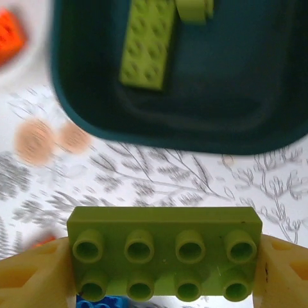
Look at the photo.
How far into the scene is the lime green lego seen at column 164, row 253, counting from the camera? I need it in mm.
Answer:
80 mm
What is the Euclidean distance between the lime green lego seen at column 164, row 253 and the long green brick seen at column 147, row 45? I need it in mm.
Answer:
151 mm
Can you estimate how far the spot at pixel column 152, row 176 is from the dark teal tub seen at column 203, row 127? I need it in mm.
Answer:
58 mm
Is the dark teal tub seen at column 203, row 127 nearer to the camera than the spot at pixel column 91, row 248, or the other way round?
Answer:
The spot at pixel column 91, row 248
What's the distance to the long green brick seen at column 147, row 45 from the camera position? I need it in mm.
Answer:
182 mm
